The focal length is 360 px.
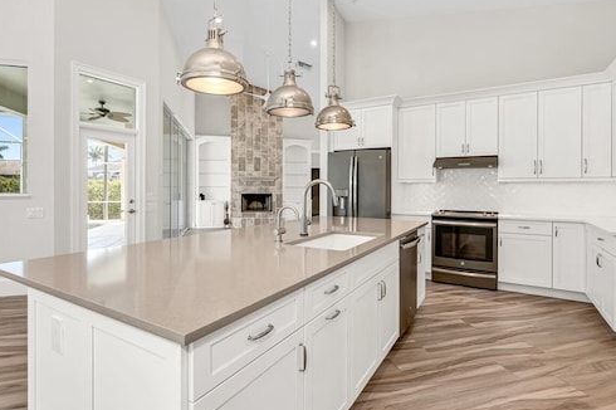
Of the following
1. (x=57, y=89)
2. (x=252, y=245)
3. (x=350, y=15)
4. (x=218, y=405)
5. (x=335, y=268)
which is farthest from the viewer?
(x=350, y=15)

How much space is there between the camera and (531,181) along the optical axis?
447cm

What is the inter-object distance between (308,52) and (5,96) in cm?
513

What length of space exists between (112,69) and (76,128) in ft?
2.82

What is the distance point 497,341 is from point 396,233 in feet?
4.21

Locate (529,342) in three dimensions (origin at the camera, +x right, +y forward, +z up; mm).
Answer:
(1787, 2929, -1103)

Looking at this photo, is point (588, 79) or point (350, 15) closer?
point (588, 79)

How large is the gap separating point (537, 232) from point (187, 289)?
4.15 m

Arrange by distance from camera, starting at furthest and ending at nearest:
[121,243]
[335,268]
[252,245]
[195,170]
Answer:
[195,170]
[121,243]
[252,245]
[335,268]

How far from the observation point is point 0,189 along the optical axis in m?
4.03

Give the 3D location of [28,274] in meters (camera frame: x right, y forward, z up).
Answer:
(-1.06, 1.41, -0.26)

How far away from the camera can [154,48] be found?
485 cm

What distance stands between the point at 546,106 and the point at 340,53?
2.99 meters

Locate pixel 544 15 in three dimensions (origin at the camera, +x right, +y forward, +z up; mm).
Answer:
(3118, 4630, 2489)

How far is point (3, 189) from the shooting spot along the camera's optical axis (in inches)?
158

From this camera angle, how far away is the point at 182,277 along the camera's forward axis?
4.52 feet

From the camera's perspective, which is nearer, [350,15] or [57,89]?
[57,89]

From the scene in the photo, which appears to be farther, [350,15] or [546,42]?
[350,15]

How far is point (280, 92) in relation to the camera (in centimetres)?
239

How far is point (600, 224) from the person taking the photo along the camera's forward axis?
3417 mm

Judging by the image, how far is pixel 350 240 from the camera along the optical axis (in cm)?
267

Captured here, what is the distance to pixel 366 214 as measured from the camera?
4.90 meters

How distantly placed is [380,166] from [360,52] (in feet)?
7.10
